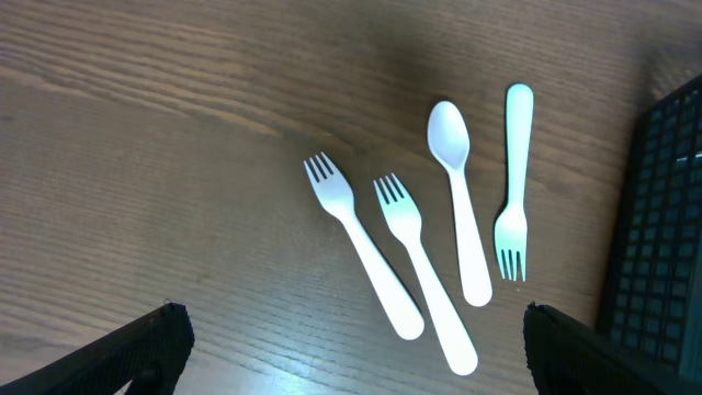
Q: Of the spot at pixel (93, 225) and the spot at pixel (599, 359), which is a longer way from the camera?
A: The spot at pixel (93, 225).
Q: I want to know how far the spot at pixel (124, 66) is from the camera.
A: 29.6 centimetres.
Q: Say the depth of the spot at pixel (508, 105).
A: 29.5 centimetres.
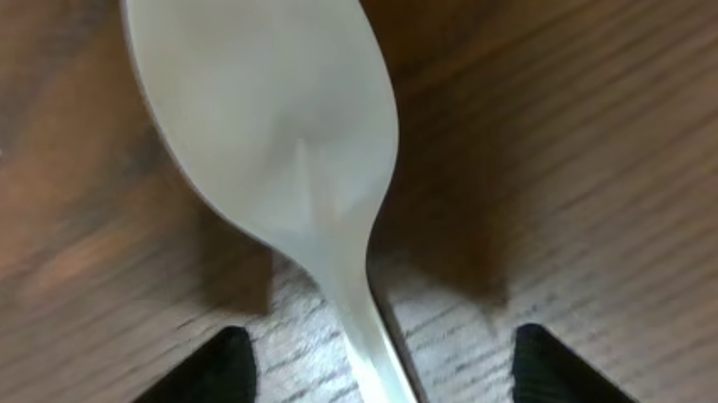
Q: I want to know how far the spot at pixel (363, 161) is from the camera.
A: 9.3 centimetres.
Q: Say the depth of the spot at pixel (290, 127).
A: 9.0 centimetres.
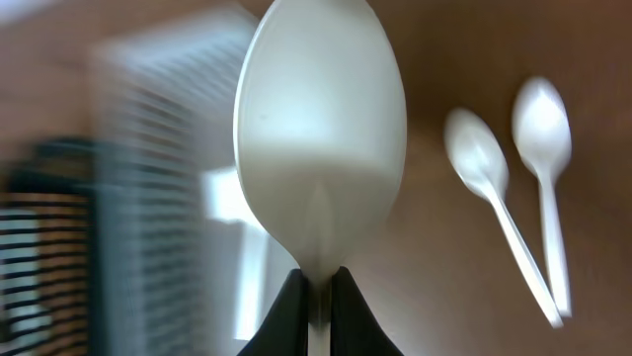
Q: I want to know how far the spot at pixel (522, 148) is from the camera.
A: 25.6 centimetres.
Q: Say the depth of the spot at pixel (603, 21).
A: 25.6 centimetres.
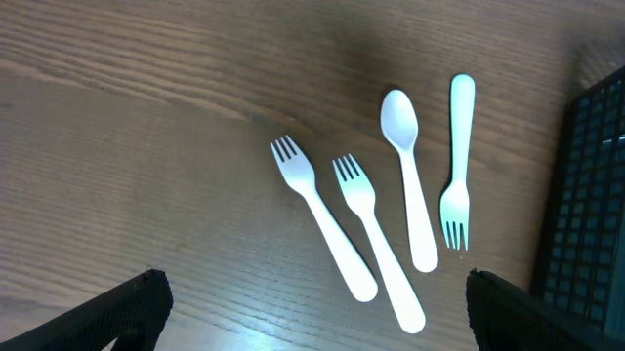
Q: I want to know how far the spot at pixel (118, 93) is from the camera.
A: 29.2 centimetres.
Q: Say the depth of the spot at pixel (92, 46).
A: 29.8 centimetres.
